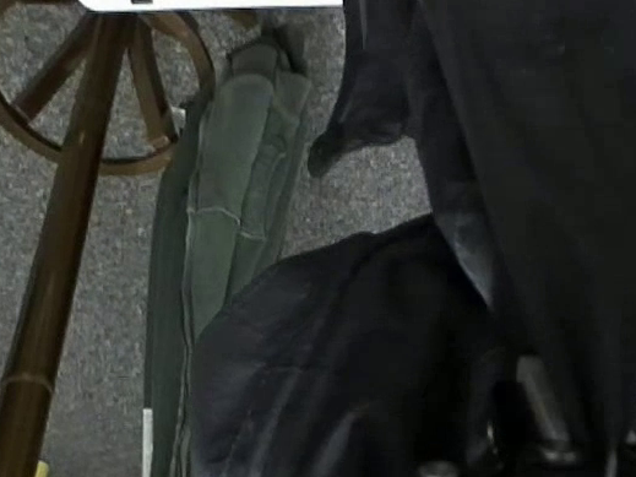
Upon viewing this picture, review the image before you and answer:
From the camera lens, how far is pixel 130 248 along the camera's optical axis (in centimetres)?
202.3

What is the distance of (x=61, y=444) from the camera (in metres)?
2.573

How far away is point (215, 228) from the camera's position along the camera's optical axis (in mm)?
801

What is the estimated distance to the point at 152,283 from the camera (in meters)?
0.803

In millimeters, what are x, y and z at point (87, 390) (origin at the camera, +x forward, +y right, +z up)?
(2393, -640, -430)

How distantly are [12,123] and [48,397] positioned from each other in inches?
19.88

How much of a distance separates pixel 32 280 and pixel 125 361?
1.576 meters

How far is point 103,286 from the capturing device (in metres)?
2.106

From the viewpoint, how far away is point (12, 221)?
1.972 metres

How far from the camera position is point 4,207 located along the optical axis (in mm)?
1950

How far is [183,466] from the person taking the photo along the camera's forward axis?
0.649 metres

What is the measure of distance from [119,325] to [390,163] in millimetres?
852

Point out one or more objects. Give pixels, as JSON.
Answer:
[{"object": "jersey", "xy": [561, 93]}]

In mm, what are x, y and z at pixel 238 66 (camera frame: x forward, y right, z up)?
(970, -86, 190)

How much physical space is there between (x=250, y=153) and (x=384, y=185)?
1.026m
